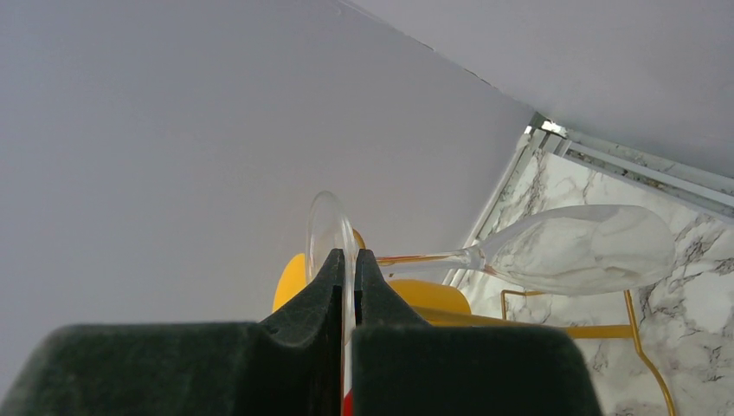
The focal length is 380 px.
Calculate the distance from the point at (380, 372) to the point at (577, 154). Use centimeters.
57.2 cm

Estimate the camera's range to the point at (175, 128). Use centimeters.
40.8 cm

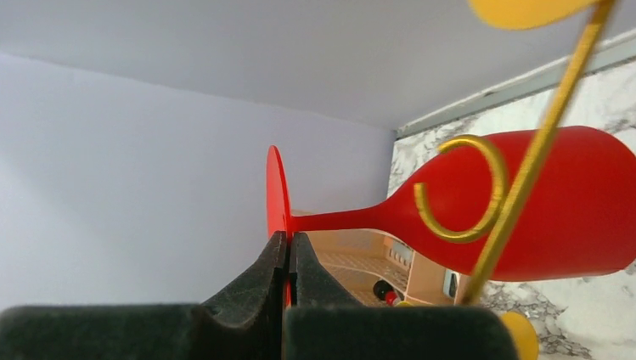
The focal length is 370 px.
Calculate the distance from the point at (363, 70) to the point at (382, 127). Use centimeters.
36.0 cm

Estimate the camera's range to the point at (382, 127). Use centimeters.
98.6 cm

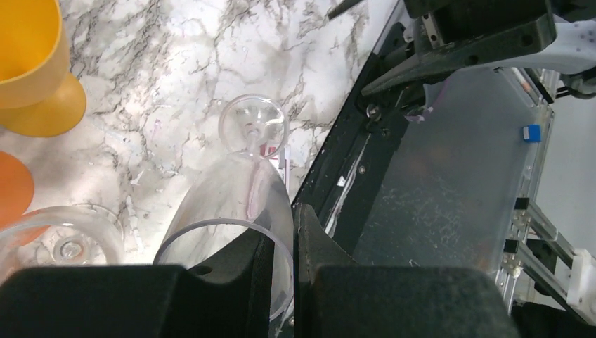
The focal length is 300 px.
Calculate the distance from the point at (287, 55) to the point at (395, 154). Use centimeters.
24.3 cm

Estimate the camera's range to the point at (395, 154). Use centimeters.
52.1 cm

